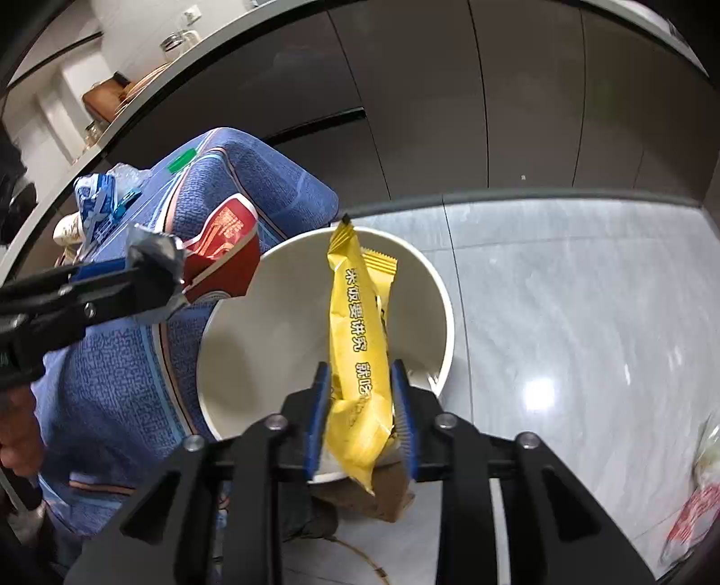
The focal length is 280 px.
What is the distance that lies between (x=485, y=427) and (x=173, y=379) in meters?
0.570

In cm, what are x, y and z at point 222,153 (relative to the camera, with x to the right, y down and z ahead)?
(-12.8, -13.5, 20.7)

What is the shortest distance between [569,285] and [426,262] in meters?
0.674

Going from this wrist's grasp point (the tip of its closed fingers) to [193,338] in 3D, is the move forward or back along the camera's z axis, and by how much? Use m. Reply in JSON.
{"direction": "forward", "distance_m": 0.061}

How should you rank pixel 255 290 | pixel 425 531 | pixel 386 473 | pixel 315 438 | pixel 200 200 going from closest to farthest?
pixel 315 438
pixel 200 200
pixel 255 290
pixel 386 473
pixel 425 531

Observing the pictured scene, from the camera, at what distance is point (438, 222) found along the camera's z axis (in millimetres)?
862

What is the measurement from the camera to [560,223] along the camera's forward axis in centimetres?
71.2

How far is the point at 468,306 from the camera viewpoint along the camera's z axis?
0.673 metres

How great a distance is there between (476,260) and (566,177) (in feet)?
1.593

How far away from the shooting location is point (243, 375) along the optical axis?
23.8 cm

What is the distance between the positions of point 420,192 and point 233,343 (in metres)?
0.806

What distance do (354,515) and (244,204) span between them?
627 millimetres

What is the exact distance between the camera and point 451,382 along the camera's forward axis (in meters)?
0.584

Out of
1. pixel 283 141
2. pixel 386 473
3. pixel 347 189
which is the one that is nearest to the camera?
pixel 386 473

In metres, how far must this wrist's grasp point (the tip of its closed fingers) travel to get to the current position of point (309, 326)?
0.193

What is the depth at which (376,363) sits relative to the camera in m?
0.115

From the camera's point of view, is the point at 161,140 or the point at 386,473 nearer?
the point at 386,473

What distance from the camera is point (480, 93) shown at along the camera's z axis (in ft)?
1.745

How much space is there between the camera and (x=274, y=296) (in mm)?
260

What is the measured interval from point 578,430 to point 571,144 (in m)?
0.813

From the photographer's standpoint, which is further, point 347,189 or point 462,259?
point 347,189

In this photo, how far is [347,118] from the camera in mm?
653

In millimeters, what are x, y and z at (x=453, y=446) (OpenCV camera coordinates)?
(25, 41, 66)

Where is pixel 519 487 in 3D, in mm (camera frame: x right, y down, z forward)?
(43, 51, 53)

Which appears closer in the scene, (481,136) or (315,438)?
(315,438)

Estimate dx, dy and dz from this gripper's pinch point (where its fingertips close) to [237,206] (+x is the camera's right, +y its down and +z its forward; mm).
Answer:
(-70, -88, 8)

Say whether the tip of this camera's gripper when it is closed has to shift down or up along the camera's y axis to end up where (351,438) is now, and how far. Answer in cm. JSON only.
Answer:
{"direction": "down", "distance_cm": 2.1}
